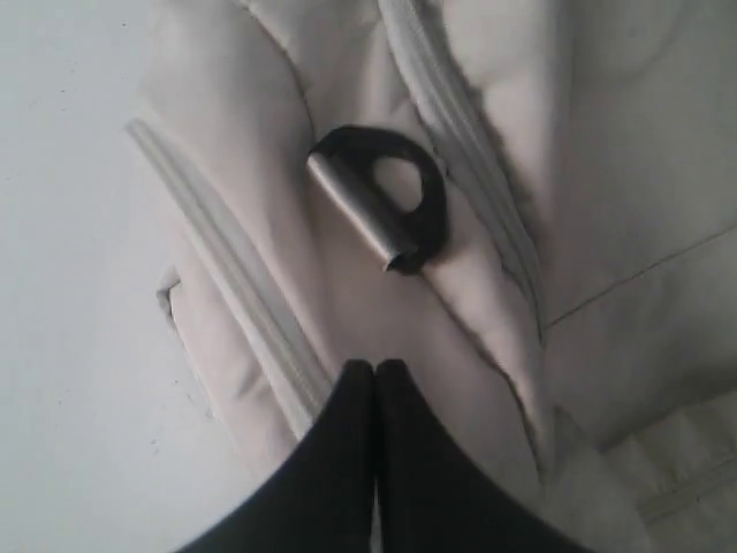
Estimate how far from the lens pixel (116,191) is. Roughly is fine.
0.39 m
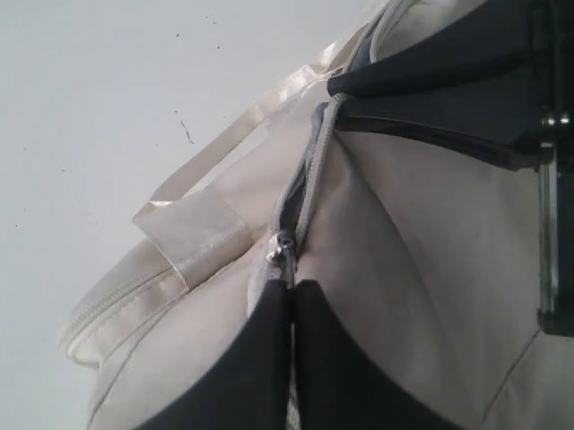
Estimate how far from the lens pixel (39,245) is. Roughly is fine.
0.41 m
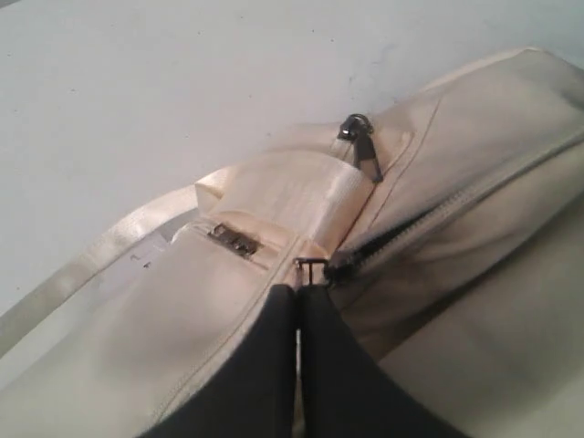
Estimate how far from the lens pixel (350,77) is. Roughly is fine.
0.44 m
